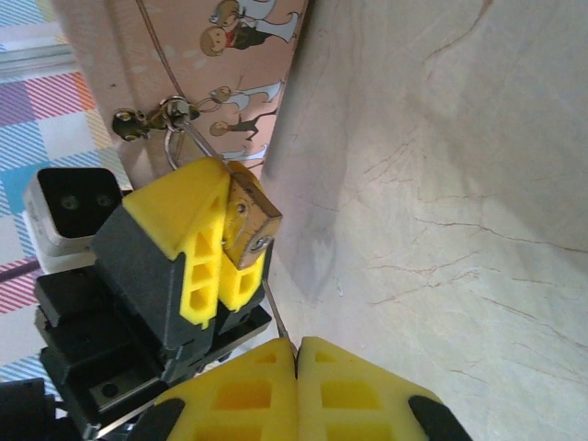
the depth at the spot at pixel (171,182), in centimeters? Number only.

13.6

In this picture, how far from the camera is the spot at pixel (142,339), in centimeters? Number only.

15.0

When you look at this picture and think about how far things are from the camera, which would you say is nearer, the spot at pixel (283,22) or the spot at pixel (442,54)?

spot at pixel (442,54)

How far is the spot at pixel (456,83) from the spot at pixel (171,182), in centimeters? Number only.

10.0

